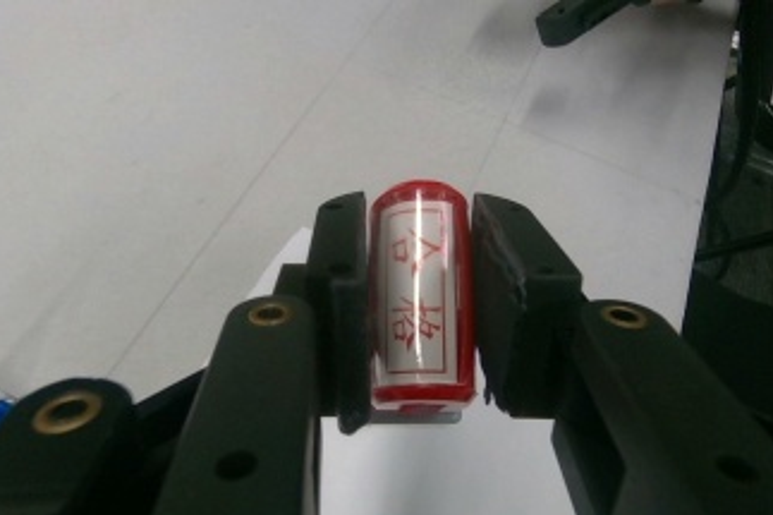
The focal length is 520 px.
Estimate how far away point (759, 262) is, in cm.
100.3
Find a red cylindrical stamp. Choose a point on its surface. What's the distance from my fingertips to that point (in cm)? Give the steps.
Where the fingertips would meet: pixel (406, 265), depth ≈ 10.8 cm
Red cylindrical stamp: pixel (420, 255), depth ≈ 10.6 cm
Forward = object depth − fingertip depth = 10.6 − 10.8 = -0.2 cm
Right of the fingertips ≈ 0.3 cm
Down from the fingertips ≈ -0.2 cm
Total distance = √(forward² + right² + down²) = √((-0.2)² + 0.3² + (-0.2)²) = 0.4 cm
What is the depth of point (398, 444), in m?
0.190
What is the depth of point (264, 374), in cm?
6.7
